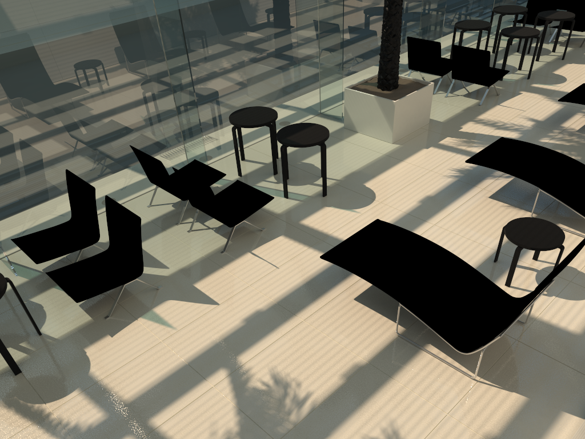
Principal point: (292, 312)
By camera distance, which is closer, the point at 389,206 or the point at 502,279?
the point at 502,279

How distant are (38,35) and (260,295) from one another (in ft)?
11.9

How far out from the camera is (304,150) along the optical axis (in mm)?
7784

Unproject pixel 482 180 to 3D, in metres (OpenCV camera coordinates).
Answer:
(2.59, -1.79, 6.78)

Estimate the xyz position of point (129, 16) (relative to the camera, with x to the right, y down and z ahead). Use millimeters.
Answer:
(-1904, -3454, 5816)

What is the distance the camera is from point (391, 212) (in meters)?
6.31

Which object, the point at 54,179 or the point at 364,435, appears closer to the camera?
the point at 364,435

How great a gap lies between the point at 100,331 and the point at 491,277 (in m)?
4.08

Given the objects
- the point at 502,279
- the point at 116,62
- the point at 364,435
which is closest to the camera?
the point at 364,435

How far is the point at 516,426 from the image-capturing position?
154 inches

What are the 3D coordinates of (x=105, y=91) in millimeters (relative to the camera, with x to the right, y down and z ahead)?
(-2258, -2667, 6011)

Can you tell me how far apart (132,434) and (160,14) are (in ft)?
16.2

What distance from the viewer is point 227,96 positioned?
23.9 ft

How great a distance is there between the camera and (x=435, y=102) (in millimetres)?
8896

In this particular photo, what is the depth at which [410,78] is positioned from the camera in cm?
805

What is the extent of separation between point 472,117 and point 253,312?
18.8 feet

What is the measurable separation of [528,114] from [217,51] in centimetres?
518

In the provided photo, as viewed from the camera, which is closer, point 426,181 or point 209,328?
point 209,328

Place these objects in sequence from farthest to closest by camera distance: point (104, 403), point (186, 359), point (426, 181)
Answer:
point (426, 181)
point (186, 359)
point (104, 403)

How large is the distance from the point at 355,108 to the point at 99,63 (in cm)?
389

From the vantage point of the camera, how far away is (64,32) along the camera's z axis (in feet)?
17.8

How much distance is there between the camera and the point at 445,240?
19.1ft

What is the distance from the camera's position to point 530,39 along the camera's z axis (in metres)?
11.3
